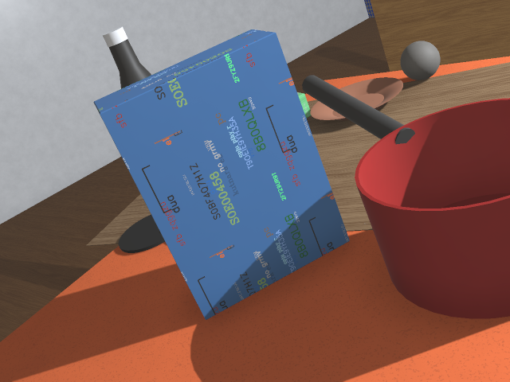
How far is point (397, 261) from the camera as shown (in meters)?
0.439

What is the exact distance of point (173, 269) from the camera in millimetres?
644

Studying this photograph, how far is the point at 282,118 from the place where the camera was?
50.2 centimetres

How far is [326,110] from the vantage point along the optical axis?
88.2cm

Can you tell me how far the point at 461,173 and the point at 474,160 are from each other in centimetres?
1.7

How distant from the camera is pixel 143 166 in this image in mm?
473

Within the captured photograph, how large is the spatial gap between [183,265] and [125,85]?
15.41 inches

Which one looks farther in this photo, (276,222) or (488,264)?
(276,222)

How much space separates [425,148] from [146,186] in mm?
250

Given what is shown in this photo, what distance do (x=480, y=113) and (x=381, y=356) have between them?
0.230 meters

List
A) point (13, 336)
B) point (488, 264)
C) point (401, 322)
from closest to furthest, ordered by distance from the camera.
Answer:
point (488, 264) → point (401, 322) → point (13, 336)

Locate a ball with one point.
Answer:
(420, 60)

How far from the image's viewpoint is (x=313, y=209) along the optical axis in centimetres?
53.9

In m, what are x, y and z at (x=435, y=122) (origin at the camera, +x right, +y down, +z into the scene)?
(0.160, -0.060, 0.516)

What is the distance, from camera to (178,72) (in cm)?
47.9

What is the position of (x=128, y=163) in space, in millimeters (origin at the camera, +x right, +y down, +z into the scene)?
(-101, -22, 468)

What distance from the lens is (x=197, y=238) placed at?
50.8 cm

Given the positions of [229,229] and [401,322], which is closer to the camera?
[401,322]
